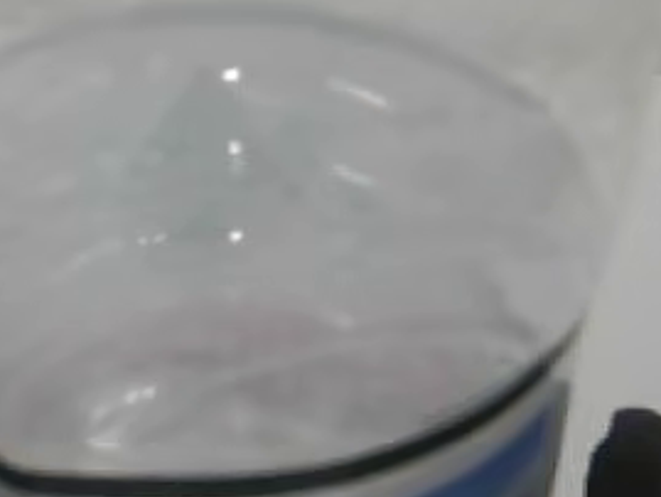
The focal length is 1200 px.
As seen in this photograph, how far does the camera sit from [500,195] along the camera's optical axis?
10.95 inches

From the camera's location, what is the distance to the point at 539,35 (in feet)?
1.104

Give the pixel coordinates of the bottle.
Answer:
(212, 271)

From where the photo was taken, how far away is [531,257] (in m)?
0.263

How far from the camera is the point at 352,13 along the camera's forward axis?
33.4 cm

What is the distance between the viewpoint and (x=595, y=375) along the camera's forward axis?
23.5cm

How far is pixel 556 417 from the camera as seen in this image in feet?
0.739

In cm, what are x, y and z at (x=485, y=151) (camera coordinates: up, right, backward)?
(2.3, 3.7, -29.1)

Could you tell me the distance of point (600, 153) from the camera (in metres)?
0.301

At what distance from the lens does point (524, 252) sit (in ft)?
0.867
